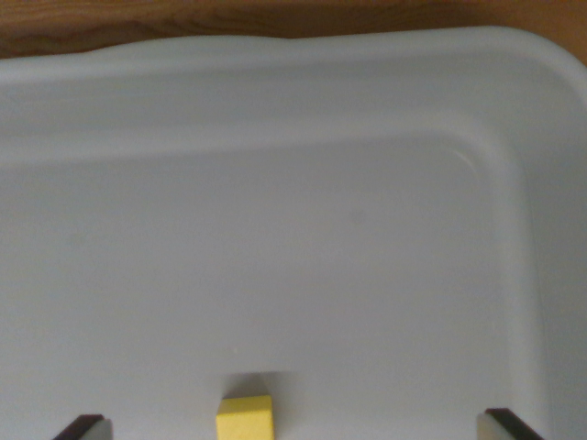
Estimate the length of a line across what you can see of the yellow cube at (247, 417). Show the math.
Actual size ≈ 4.5 cm
Opposite edges: (215, 417), (272, 417)
Size in the image = 272 − 215 = 57 px
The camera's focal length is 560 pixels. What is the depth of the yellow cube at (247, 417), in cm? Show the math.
Distance = focal length × actual size / size in the image = 560 × 4.5 / 57 = 44.2 cm
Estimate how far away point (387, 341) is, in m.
0.499
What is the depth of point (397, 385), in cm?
49.7
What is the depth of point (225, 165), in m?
0.498
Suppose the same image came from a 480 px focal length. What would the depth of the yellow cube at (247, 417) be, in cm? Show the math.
Distance = focal length × actual size / size in the image = 480 × 4.5 / 57 = 37.9 cm
